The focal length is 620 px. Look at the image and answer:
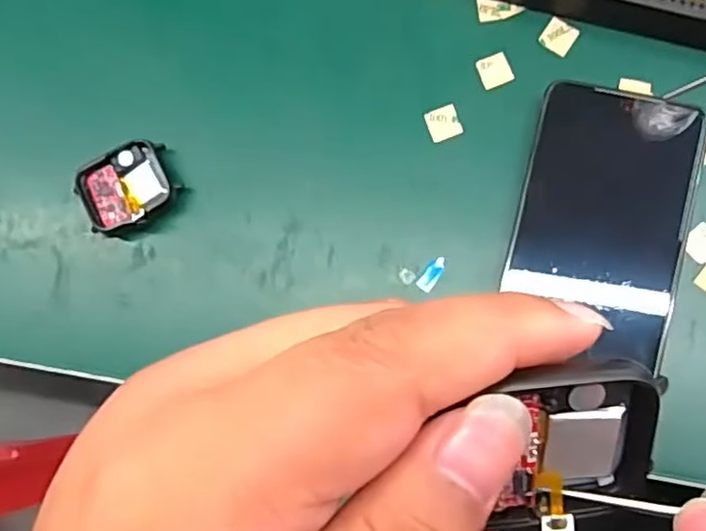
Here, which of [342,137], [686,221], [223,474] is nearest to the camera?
[223,474]

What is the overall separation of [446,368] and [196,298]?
238mm

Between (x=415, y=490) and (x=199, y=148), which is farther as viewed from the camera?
(x=199, y=148)

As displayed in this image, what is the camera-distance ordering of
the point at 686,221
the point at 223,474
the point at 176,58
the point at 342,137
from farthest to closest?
the point at 176,58
the point at 342,137
the point at 686,221
the point at 223,474

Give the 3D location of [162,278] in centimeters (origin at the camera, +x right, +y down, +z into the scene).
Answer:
(-9.2, 0.8, 32.9)

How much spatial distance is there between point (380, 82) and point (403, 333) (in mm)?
242

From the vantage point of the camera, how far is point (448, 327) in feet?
0.34

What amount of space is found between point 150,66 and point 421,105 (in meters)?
0.15

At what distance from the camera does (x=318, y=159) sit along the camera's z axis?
1.053 feet

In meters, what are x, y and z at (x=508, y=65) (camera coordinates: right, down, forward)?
(0.078, -0.098, 0.308)

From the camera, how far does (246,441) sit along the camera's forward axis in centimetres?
9.5

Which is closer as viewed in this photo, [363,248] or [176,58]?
[363,248]

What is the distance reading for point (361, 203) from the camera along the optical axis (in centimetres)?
31.4

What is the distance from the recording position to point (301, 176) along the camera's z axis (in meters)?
0.32

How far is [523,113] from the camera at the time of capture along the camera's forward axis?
302 millimetres

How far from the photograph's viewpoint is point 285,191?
0.32 metres

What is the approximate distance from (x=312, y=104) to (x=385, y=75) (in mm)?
39

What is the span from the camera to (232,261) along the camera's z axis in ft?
1.06

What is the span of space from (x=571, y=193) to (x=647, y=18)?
0.09 m

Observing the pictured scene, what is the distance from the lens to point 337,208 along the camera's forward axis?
31.6 centimetres

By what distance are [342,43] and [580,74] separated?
120mm

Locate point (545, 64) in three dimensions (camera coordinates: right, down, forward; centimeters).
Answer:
(9.6, -9.9, 30.5)

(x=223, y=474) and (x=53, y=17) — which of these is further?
(x=53, y=17)
